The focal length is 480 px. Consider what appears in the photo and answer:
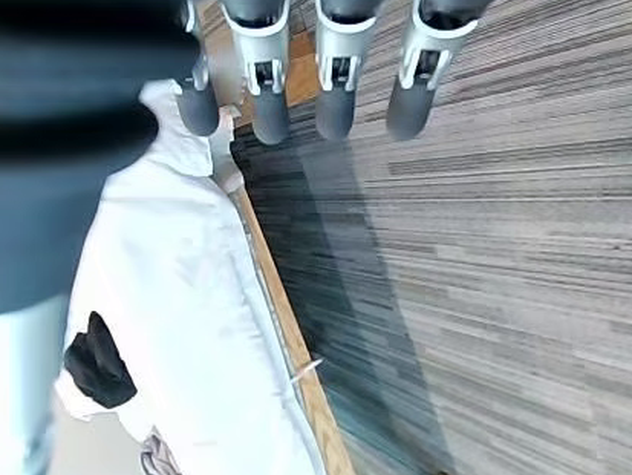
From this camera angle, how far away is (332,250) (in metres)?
1.12

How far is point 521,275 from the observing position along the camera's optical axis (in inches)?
31.69

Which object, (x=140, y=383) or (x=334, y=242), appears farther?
(x=334, y=242)

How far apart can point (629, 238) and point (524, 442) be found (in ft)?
1.62

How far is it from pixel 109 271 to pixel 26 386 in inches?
25.67

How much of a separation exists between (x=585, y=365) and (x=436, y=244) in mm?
283

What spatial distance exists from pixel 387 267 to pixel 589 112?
48.4 centimetres

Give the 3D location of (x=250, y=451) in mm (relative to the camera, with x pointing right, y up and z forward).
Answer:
(-117, -374, 865)

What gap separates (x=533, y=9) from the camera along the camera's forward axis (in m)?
0.60

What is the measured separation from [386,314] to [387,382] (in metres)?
0.21

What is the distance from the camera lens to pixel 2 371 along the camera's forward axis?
0.335 feet

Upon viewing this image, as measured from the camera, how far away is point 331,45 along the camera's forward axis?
137 millimetres

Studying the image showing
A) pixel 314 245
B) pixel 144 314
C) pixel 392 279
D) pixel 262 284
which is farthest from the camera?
pixel 314 245

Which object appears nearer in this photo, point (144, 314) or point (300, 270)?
point (144, 314)

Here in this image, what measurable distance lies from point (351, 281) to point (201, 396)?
0.45 m

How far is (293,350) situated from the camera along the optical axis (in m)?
0.91

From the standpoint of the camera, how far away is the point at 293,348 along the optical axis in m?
0.91

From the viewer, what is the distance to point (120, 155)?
7.9 cm

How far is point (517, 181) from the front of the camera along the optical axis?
0.73 m

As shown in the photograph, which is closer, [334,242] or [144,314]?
[144,314]

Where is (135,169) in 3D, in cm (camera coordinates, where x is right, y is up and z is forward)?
(-26.4, 9.9, 68.0)

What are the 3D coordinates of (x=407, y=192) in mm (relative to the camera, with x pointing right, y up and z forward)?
(163, 82, 885)

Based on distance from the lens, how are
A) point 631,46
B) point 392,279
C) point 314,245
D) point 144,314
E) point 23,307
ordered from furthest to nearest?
point 314,245 > point 392,279 > point 144,314 > point 631,46 > point 23,307
